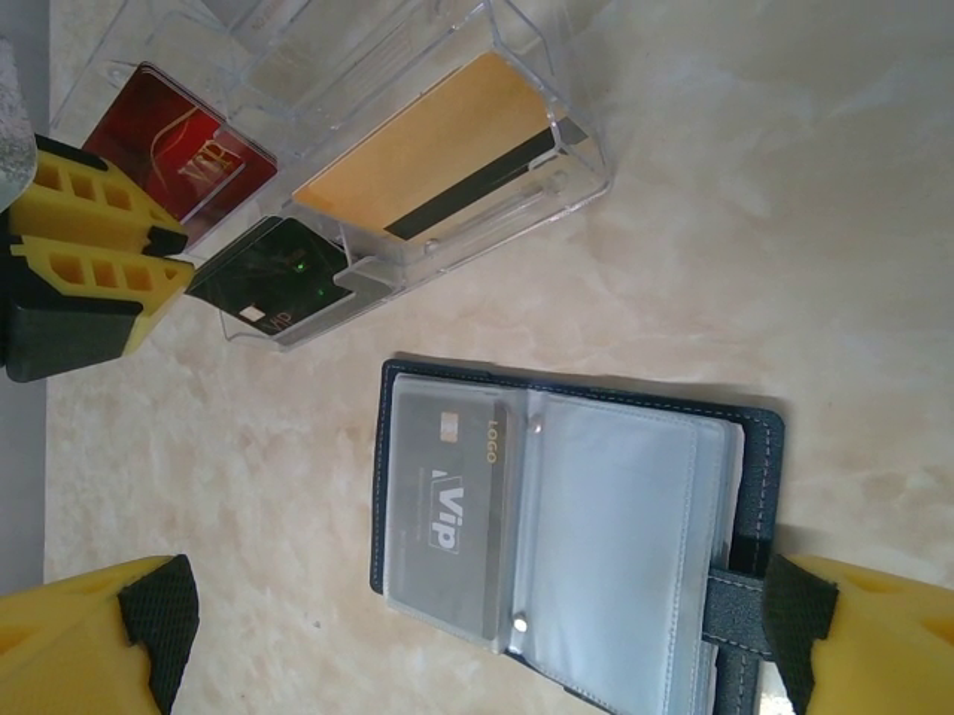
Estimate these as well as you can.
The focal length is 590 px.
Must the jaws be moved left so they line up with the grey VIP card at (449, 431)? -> yes
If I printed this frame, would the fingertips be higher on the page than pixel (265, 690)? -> Yes.
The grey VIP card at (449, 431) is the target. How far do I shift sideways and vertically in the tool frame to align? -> Move 1.1 centimeters left and 4.8 centimeters down.
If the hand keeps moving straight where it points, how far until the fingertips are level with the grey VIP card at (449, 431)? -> That'd be 12.1 centimeters.
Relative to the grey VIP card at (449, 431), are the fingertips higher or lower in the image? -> In the image, the fingertips appear lower than the grey VIP card at (449, 431).
